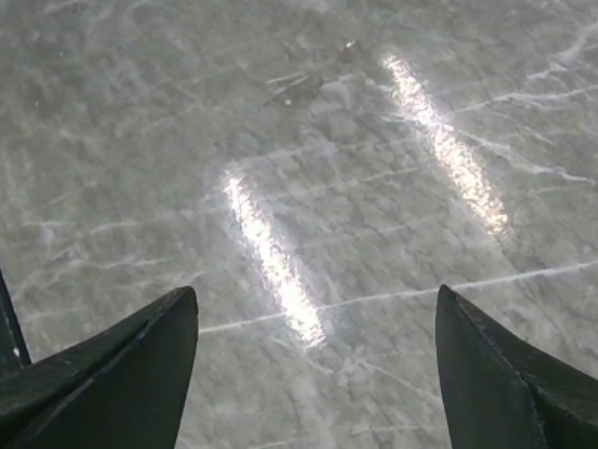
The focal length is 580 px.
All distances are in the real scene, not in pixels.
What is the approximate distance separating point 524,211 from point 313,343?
146 millimetres

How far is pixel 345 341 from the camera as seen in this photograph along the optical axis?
1.134 ft

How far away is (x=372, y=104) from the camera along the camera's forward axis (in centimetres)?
37.0

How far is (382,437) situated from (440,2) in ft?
0.89

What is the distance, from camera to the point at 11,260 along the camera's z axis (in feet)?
1.48

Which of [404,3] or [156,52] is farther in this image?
[156,52]

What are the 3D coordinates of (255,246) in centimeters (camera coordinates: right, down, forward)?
(-2.8, 1.4, 38.0)

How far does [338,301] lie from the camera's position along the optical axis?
352 millimetres

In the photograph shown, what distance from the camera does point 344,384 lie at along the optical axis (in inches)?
13.42

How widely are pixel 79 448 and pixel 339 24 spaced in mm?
352

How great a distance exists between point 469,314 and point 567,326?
0.22 m

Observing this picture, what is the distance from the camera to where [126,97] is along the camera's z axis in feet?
1.46

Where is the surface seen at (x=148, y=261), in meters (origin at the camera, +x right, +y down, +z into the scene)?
(-0.103, 0.026, 0.407)

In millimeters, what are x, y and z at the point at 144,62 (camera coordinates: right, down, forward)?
(-115, -121, 444)

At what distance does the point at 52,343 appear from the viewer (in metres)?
0.42

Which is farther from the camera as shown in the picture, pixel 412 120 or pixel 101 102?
pixel 101 102

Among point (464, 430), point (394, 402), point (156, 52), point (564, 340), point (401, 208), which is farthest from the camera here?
point (156, 52)

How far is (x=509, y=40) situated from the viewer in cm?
34.7

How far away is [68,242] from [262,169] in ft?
0.52

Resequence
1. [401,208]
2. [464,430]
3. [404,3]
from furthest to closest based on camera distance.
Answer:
[404,3] → [401,208] → [464,430]

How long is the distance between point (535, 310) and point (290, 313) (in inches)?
5.65

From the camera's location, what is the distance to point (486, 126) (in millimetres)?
341

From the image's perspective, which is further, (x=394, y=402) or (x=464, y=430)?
(x=394, y=402)
